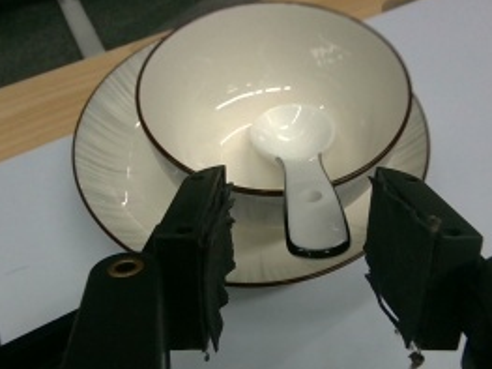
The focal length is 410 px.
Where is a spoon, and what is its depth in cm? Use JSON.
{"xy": [290, 133], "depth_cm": 20.8}
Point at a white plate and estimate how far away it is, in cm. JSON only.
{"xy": [126, 177], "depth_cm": 21.2}
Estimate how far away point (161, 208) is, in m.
0.21
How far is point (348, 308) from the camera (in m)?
0.19
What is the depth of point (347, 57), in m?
0.20
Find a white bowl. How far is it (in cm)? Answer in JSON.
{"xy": [260, 57], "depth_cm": 20.8}
